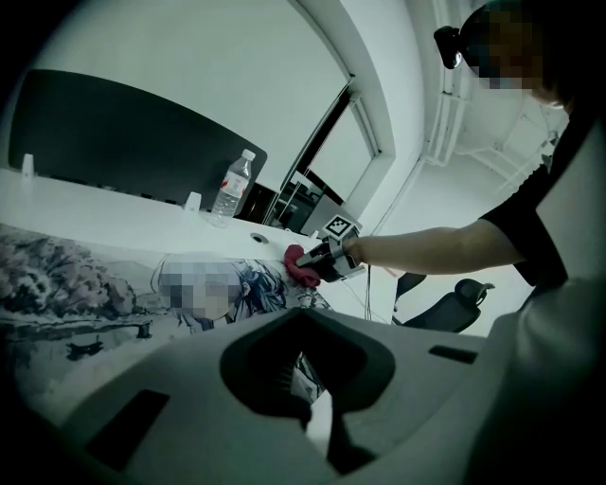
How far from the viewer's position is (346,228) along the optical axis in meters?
0.358

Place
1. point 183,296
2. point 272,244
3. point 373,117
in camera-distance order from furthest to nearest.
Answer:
point 373,117 > point 272,244 > point 183,296

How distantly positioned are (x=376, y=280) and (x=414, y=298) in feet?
5.387

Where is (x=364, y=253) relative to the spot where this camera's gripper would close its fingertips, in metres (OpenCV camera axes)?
(0.142, -0.023, 0.224)

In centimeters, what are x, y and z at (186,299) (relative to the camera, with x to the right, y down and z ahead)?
(-16.6, 8.4, 16.1)

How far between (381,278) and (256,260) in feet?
3.182

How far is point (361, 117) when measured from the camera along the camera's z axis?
85.5 centimetres

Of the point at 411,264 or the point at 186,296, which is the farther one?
the point at 411,264

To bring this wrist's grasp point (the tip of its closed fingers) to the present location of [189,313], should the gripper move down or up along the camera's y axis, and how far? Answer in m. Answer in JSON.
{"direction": "down", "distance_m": 0.043}

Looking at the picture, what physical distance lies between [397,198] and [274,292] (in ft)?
8.424

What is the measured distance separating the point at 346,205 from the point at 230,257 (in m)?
1.339

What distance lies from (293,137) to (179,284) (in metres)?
0.750

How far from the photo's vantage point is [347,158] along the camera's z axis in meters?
1.052

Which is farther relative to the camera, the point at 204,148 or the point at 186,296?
the point at 204,148

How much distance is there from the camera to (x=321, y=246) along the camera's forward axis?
0.378 m

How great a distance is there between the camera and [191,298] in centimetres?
16.8

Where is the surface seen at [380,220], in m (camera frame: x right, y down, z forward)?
(1.246, -0.335, 2.139)

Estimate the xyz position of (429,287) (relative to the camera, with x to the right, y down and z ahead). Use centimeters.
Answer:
(187.3, 69.4, 165.9)

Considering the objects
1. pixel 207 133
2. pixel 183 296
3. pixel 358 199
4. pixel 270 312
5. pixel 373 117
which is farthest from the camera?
pixel 358 199

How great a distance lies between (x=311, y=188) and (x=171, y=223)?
98.0cm

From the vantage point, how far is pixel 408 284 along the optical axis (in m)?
1.421

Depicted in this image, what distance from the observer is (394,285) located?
1046mm

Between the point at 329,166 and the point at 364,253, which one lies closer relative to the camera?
the point at 364,253

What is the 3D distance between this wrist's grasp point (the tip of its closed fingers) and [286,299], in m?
0.197

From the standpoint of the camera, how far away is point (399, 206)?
2.107 meters

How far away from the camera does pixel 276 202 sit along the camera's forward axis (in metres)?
0.813

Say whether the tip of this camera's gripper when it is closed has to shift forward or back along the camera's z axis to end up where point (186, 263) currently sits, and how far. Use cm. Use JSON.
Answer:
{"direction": "forward", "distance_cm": 10.0}
